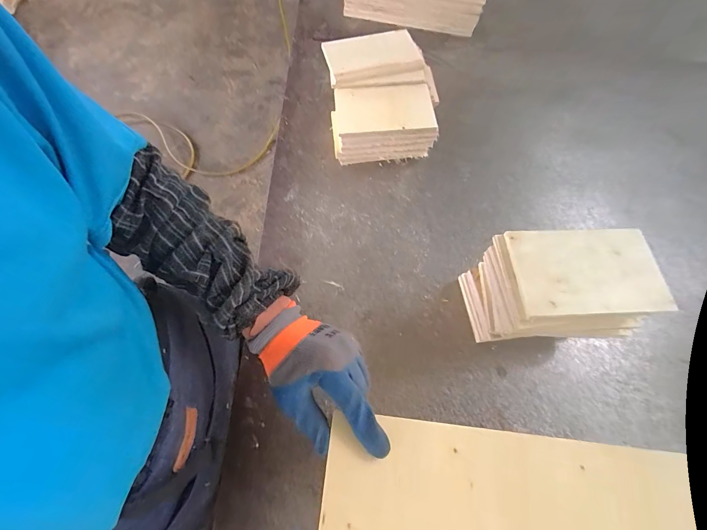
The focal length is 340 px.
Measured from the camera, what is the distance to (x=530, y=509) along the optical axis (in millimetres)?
316

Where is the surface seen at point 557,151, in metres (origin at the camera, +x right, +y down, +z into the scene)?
(0.440, -0.246, 0.743)

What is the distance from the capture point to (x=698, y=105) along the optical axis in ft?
3.189

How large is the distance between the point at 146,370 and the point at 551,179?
2.534ft

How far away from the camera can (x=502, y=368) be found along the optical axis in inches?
21.80

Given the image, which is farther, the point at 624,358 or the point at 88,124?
the point at 624,358

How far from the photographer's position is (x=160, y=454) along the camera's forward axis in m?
0.313

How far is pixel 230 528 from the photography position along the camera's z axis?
0.456 m

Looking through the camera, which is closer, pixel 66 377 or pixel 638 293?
pixel 66 377

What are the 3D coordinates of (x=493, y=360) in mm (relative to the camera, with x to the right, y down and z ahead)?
(226, 156, 556)

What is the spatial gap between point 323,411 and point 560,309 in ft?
0.980

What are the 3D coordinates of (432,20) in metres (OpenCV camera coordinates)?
(0.210, -0.661, 0.910)

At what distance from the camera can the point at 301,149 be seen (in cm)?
72.5

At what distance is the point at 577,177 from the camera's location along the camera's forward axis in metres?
0.713

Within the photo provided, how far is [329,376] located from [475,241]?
43.5 cm

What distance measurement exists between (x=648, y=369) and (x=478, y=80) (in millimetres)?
750

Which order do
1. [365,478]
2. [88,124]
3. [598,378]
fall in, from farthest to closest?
[598,378]
[365,478]
[88,124]

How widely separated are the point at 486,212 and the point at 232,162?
153.0 cm

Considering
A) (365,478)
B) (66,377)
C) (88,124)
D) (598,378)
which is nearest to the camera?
(66,377)

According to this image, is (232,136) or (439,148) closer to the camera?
(439,148)

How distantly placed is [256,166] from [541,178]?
52.36 inches

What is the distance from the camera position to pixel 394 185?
68.7 centimetres

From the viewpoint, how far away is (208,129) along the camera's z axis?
180.7 cm
